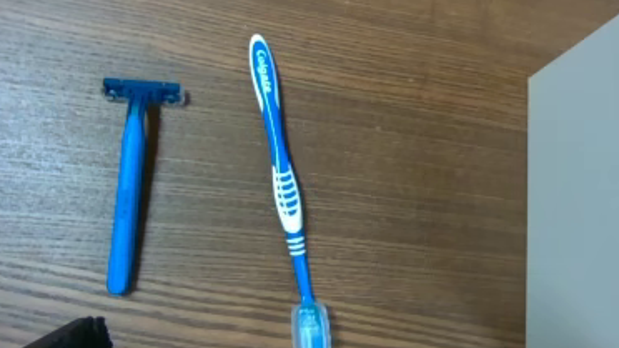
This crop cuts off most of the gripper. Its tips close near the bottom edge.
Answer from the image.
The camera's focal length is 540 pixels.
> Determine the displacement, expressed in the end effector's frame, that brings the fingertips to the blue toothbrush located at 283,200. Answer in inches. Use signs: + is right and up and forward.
-2, -3, 7
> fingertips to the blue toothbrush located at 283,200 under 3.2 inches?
No.
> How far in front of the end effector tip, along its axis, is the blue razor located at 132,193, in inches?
7
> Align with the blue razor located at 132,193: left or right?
left
